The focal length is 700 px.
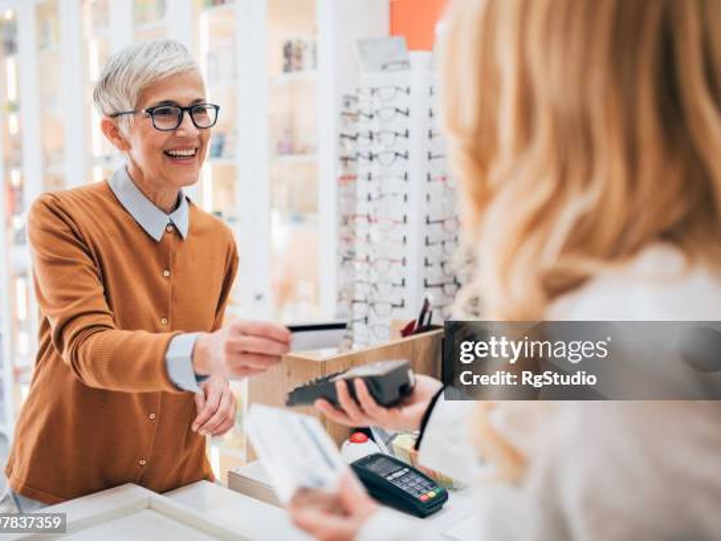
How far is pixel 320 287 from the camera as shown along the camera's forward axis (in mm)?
3263

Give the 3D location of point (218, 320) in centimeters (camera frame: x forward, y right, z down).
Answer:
(178, -36, 13)

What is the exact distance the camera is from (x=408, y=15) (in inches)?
129

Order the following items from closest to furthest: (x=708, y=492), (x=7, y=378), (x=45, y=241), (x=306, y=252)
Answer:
(x=708, y=492) → (x=45, y=241) → (x=306, y=252) → (x=7, y=378)

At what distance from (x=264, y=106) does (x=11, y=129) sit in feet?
7.76

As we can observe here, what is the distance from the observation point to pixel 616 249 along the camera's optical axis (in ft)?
1.99

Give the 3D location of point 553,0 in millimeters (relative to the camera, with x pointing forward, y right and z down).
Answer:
(614, 169, -236)

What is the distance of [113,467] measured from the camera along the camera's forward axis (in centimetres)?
151

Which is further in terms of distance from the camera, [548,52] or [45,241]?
[45,241]

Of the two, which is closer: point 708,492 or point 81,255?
point 708,492

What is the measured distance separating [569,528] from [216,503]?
959mm

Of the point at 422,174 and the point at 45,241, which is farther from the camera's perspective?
the point at 422,174

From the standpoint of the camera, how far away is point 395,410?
1.03 m

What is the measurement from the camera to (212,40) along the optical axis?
355cm

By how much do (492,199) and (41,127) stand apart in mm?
4488

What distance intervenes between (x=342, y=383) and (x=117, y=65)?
102 centimetres

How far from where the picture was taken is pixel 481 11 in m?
0.66

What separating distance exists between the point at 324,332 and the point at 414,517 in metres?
0.40

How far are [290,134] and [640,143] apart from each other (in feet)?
9.40

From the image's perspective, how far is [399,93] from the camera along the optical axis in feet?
9.03

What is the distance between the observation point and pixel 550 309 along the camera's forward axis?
2.08ft

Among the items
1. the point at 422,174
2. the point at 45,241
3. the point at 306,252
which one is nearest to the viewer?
the point at 45,241

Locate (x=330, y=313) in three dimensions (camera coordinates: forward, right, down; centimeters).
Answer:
(316, -13, 19)
